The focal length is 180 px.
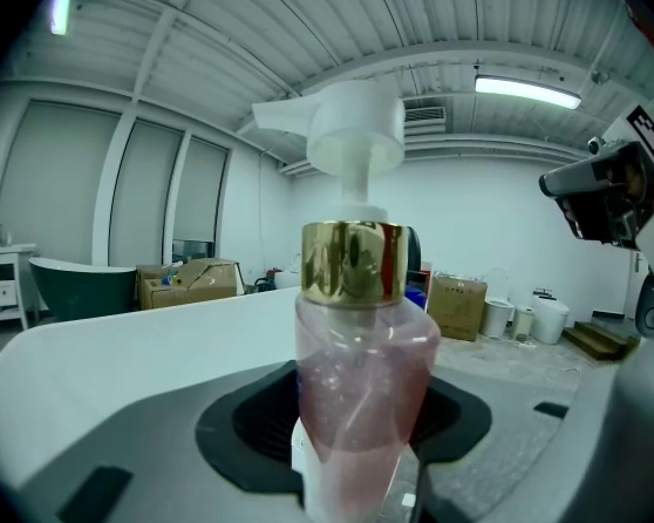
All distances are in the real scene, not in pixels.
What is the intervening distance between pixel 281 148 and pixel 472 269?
4111 mm

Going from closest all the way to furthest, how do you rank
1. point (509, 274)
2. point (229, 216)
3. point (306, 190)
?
point (509, 274)
point (229, 216)
point (306, 190)

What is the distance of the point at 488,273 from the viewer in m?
1.866

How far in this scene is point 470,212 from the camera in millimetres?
2146

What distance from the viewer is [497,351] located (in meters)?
1.210

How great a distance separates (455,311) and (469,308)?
15.5cm

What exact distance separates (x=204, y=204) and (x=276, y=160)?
1793 mm

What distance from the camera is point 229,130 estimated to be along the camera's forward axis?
7.967 ft

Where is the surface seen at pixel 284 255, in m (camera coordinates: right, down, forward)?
(-0.956, -0.149, 3.936)

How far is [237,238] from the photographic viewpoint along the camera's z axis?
3.050 metres

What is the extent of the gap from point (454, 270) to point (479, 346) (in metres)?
1.258

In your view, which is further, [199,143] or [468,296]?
[199,143]

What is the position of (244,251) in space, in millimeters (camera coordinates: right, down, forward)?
(-1534, -197, 3175)

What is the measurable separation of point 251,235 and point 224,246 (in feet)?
1.886

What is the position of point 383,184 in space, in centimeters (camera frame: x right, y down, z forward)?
(97.4, -136.4, 290.0)

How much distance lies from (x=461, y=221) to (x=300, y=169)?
10.210 feet

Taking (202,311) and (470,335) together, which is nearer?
(202,311)

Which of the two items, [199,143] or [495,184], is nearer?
[495,184]

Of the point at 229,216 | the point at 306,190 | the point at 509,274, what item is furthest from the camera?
the point at 306,190

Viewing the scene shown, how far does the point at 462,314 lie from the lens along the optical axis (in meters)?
1.525

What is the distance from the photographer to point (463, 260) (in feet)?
7.259

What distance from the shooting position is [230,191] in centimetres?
285.1

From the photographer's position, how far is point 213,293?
1414 mm
